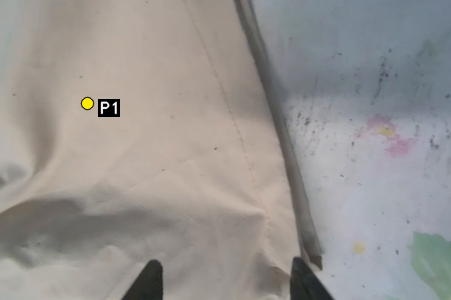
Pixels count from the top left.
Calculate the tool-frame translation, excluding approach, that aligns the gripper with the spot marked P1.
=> 9.3 centimetres to the left; 1.7 centimetres up.
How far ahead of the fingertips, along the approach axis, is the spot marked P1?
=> About 10.9 centimetres.
